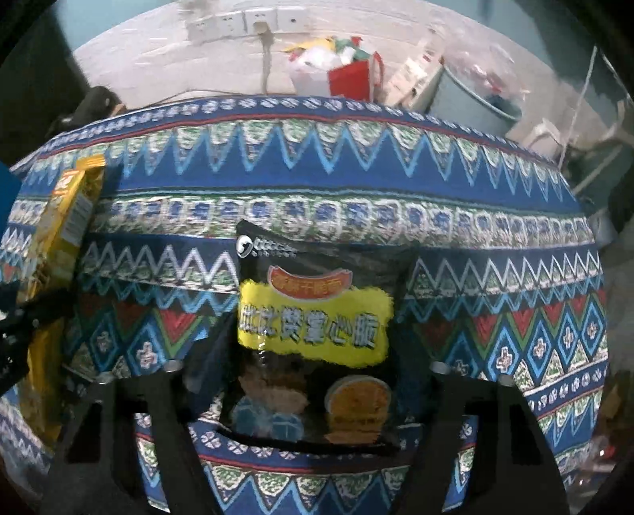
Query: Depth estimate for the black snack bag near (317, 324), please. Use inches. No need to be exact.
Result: I'd estimate 4 inches.
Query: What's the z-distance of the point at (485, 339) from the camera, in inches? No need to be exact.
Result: It's about 5 inches away.
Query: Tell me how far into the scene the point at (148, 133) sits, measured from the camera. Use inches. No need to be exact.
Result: I'd estimate 5 inches.
